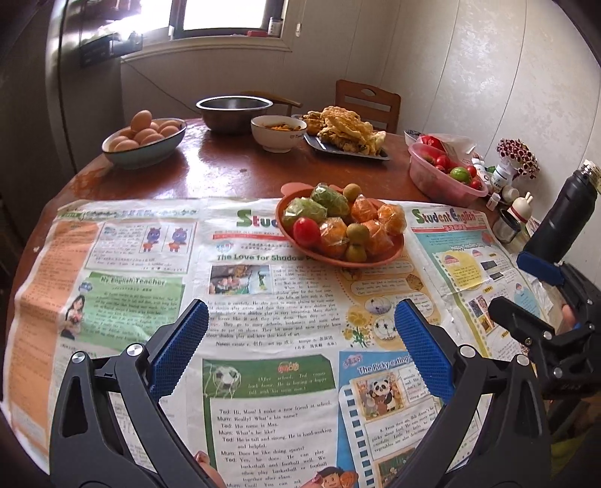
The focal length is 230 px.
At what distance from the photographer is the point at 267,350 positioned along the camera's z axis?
0.174 metres

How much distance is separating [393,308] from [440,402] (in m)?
0.116

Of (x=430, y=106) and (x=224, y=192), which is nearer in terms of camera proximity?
(x=224, y=192)

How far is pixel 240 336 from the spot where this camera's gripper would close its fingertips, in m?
0.083

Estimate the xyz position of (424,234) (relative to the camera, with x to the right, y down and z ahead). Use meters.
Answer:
(0.194, -0.010, 0.327)

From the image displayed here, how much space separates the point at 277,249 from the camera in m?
0.255

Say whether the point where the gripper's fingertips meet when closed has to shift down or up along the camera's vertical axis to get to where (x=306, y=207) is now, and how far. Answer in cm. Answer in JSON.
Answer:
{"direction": "up", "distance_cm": 7.0}

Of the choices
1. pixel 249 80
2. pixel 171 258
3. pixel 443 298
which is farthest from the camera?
pixel 249 80

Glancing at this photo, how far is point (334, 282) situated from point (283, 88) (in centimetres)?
124.3

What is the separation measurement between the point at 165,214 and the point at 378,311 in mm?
275

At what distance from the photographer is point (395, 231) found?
25.4 centimetres

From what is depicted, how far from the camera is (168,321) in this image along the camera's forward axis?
0.562 feet

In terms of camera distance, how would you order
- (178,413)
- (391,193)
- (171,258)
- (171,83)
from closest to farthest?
1. (178,413)
2. (171,258)
3. (391,193)
4. (171,83)

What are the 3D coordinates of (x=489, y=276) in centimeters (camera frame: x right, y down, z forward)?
(31.1, 5.9, 28.3)

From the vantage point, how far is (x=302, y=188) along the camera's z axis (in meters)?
0.304

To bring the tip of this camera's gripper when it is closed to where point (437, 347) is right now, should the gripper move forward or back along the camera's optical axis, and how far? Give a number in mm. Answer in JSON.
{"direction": "back", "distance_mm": 61}

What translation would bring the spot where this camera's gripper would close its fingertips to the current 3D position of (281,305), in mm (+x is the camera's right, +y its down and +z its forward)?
(-17, 25, 75)

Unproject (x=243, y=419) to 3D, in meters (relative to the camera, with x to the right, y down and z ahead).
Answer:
(-0.041, 0.131, 0.128)

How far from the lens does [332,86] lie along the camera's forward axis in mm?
1156

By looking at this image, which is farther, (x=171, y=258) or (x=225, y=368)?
(x=171, y=258)

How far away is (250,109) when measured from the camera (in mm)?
433

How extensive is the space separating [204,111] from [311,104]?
0.974 metres

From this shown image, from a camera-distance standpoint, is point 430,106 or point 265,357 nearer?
point 265,357

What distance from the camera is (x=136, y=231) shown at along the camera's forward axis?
0.766 ft

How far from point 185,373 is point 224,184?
0.884ft

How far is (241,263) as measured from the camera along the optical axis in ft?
0.760

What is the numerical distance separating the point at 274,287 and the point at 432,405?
0.640 ft
